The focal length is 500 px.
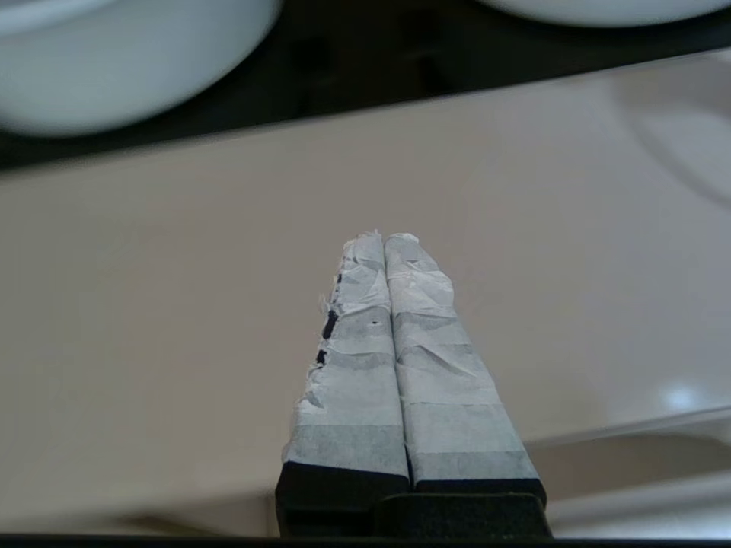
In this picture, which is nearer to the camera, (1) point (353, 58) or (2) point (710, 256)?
(2) point (710, 256)

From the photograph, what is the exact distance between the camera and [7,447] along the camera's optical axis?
0.274 metres

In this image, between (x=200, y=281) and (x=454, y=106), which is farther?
(x=454, y=106)

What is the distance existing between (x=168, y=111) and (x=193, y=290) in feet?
0.641

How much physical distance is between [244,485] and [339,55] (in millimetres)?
376

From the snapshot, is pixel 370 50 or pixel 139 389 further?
pixel 370 50

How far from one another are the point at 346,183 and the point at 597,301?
19.1 cm

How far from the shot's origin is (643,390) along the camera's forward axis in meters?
0.279

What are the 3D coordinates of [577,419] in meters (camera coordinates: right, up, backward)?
(0.116, -0.080, -0.273)

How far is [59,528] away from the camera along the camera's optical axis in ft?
0.820

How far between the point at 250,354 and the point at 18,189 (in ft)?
0.851

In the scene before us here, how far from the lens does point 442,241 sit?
340mm

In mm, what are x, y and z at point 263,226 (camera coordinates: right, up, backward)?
(-74, 35, -356)

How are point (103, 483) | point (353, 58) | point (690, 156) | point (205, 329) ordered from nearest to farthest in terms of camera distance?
point (103, 483)
point (205, 329)
point (690, 156)
point (353, 58)

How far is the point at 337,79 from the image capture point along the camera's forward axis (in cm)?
44.1

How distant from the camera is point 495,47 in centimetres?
44.7

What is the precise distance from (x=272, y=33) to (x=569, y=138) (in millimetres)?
300

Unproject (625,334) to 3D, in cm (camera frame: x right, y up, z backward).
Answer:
(15.4, -3.6, -29.8)

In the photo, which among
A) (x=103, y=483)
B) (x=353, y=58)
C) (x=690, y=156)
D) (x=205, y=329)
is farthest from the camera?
(x=353, y=58)

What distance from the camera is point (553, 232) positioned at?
0.339m

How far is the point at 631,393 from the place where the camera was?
0.279 metres

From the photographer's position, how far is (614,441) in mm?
268

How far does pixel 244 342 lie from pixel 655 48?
1.375 ft
